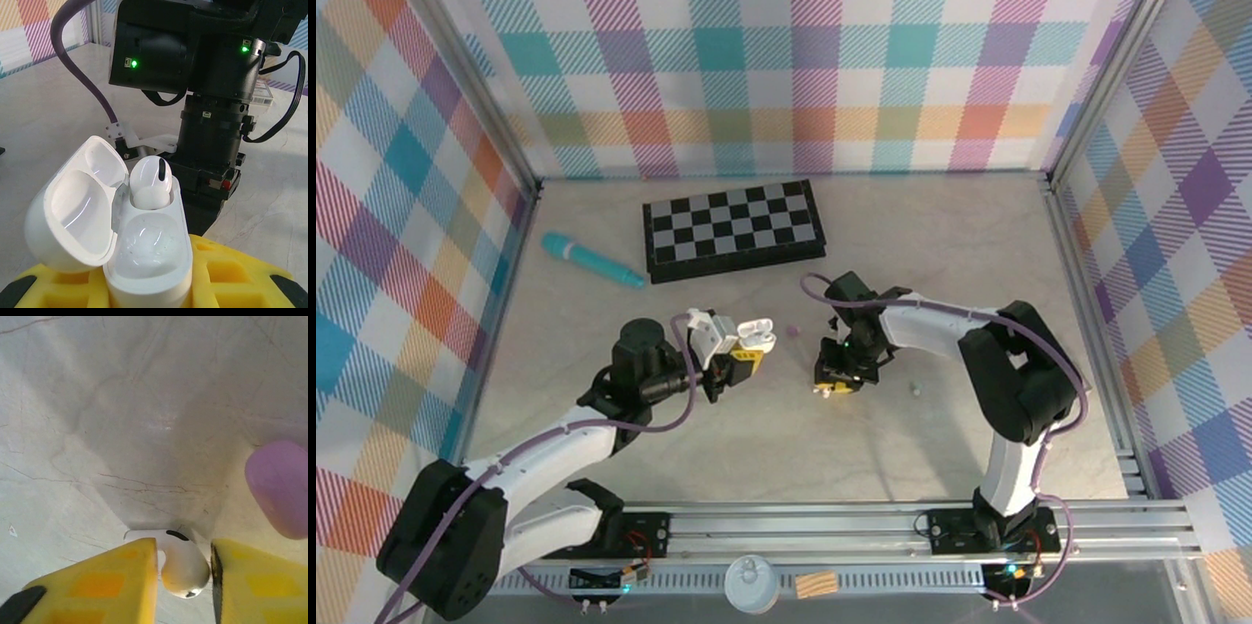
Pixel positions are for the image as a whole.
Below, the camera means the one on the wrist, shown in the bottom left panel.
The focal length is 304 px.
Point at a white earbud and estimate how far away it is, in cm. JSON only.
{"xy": [184, 565], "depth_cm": 9.1}
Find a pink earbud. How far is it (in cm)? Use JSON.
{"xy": [291, 497], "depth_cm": 5.8}
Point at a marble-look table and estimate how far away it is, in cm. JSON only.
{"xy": [91, 370], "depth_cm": 7.8}
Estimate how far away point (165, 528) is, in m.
0.100
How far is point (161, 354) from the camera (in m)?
0.067
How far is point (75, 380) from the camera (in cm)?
8.2
